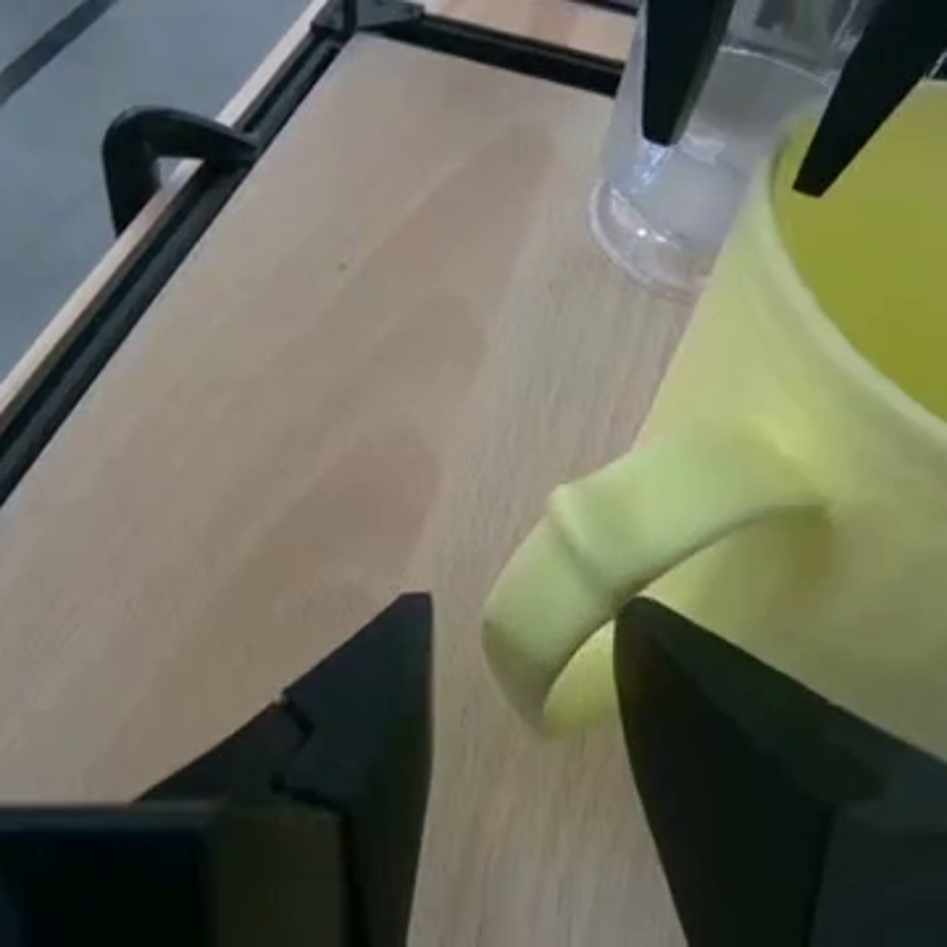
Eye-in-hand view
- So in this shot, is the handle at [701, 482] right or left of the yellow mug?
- left
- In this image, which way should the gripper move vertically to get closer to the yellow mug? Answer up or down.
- up
